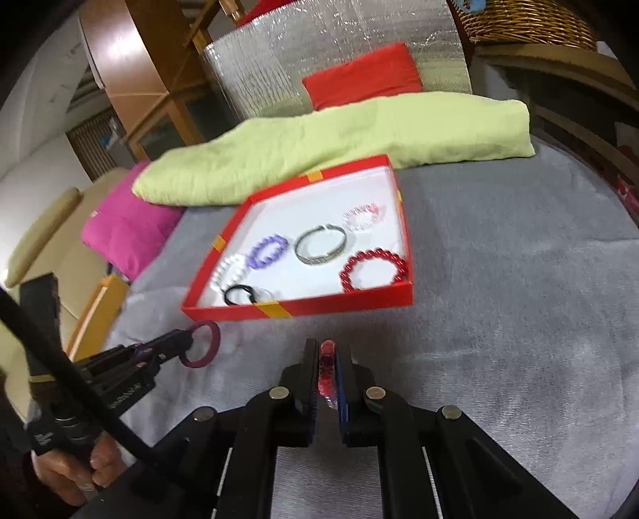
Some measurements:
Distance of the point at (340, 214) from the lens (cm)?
31.5 centimeters.
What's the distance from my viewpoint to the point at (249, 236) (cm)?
37.2 centimeters.
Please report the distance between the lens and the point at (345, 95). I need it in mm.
671 millimeters.
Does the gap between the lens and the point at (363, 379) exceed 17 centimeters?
No.
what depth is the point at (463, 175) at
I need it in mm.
298 millimeters.
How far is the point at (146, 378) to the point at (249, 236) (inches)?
11.1 inches.
